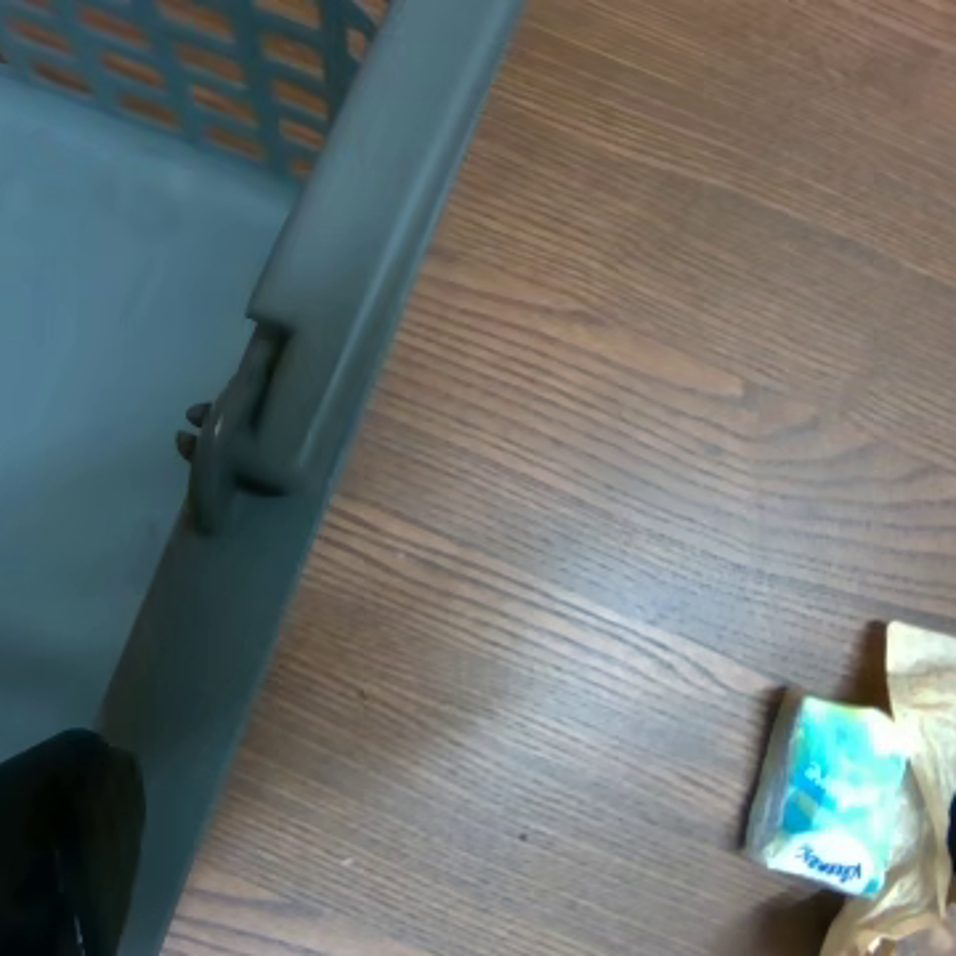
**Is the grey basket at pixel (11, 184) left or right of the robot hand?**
left

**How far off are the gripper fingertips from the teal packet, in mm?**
about 298 mm

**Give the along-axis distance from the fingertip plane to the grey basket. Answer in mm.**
about 295 mm

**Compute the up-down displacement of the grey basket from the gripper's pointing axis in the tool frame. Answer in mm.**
up: 27 mm

